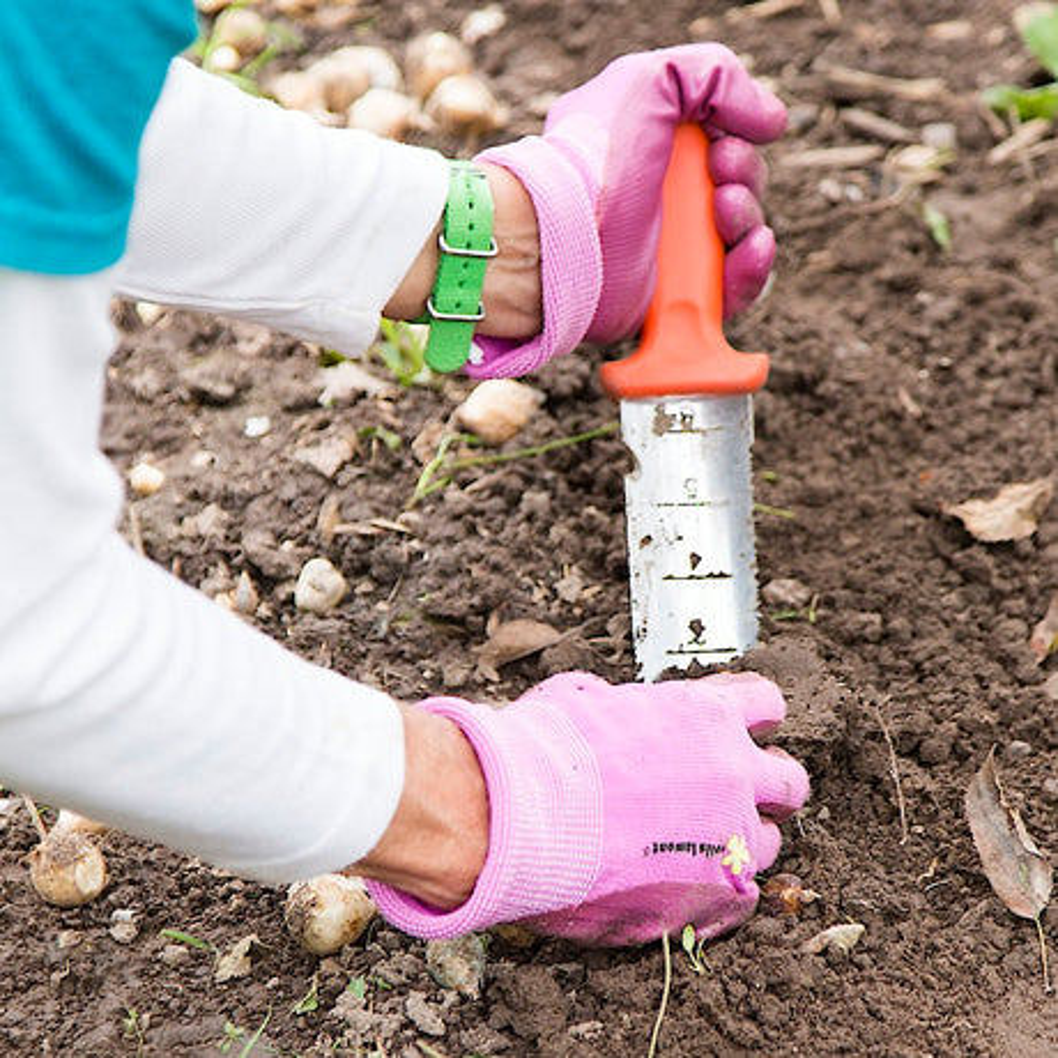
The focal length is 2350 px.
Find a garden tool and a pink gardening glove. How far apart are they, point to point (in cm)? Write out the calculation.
Garden tool: pixel (688, 442), depth ≈ 85.5 cm
Pink gardening glove: pixel (622, 810), depth ≈ 74.0 cm
Gap across the image ≈ 12.3 cm
Depth gap = 85.5 - 74.0 = 11.5 cm
Distance = √(gap across the image² + depth gap²) = √(12.3² + 11.5²) = 16.8 cm
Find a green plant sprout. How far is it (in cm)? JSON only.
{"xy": [449, 468], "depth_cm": 94.2}
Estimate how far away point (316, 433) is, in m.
0.96
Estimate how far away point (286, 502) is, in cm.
93.7
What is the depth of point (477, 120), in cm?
110.3
